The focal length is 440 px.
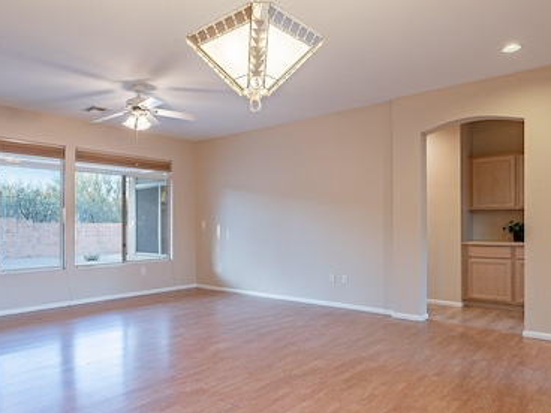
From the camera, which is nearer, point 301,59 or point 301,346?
point 301,59

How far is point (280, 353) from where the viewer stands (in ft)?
13.4

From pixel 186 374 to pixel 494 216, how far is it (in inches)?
225

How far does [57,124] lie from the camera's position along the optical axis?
243 inches

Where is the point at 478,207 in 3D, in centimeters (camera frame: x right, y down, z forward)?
(305, 3, 700)

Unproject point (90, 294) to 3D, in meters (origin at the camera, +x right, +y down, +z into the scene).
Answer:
(-2.90, 1.37, 6.52)

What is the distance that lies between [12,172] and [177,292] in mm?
3287

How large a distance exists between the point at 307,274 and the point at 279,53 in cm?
503

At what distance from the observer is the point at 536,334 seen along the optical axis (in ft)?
15.7

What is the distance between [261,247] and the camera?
7304 mm

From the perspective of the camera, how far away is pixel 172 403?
2.91 m

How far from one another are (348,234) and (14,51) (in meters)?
4.59

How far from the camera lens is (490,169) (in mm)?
6915

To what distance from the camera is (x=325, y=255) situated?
6.54 metres

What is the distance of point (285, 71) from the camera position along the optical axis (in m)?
2.09

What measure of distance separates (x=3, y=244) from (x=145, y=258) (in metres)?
2.42

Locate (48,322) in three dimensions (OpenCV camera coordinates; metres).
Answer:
(-2.84, 1.45, 5.15)

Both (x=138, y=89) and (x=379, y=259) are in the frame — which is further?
(x=379, y=259)

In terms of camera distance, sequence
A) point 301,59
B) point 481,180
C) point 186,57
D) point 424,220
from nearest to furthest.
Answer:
1. point 301,59
2. point 186,57
3. point 424,220
4. point 481,180

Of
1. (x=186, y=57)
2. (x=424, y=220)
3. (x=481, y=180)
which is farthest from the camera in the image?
(x=481, y=180)

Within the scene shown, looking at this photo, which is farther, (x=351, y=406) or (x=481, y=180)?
(x=481, y=180)

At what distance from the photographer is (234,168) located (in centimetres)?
773

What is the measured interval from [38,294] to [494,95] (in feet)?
20.7
